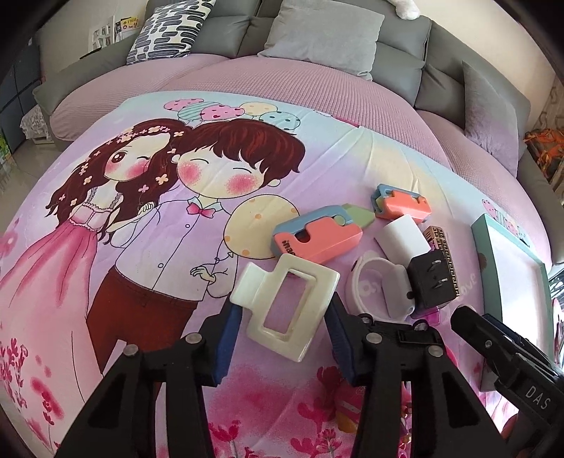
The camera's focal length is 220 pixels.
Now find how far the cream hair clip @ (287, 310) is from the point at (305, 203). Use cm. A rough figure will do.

10 centimetres

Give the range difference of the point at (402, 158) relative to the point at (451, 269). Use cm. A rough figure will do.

11 centimetres

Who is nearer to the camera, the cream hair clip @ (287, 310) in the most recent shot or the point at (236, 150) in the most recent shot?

the cream hair clip @ (287, 310) in the most recent shot

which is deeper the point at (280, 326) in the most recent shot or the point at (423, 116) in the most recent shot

the point at (423, 116) in the most recent shot

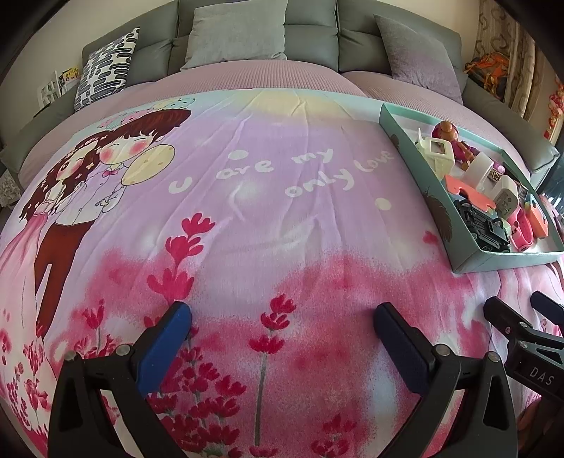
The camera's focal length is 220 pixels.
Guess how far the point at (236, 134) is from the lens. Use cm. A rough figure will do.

21 centimetres

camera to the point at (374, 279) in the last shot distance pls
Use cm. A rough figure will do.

12 centimetres

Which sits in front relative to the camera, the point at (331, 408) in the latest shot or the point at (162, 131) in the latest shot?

the point at (331, 408) in the latest shot

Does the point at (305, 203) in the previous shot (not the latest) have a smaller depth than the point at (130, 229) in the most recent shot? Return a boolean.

false

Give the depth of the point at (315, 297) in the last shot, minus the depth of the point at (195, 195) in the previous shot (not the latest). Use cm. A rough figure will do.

-7 centimetres

